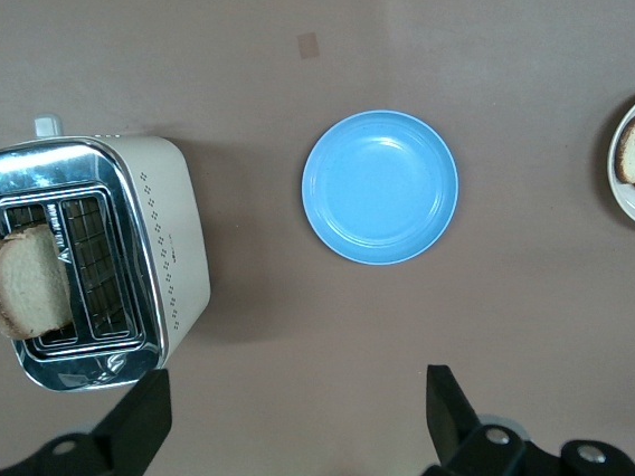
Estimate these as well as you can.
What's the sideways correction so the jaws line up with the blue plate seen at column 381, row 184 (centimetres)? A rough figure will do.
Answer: 8 cm right
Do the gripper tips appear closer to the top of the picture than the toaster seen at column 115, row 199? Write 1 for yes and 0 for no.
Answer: 0
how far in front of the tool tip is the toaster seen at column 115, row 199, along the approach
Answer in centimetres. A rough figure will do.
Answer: 24 cm
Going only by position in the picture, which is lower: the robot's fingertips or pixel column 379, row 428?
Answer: pixel column 379, row 428
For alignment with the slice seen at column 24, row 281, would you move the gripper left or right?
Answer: left
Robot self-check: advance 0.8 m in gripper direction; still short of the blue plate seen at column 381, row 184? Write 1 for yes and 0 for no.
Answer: 0
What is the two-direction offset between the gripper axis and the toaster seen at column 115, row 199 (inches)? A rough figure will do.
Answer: 7 in left and 2 in up
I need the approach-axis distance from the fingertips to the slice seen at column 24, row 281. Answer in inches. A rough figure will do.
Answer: 9 in
